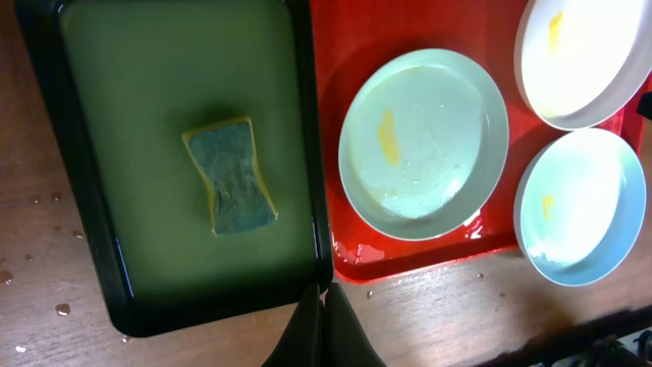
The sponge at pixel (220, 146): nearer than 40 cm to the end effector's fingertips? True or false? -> True
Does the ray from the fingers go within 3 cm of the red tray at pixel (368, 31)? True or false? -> False
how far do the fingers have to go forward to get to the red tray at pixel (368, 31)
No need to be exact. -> 26 cm
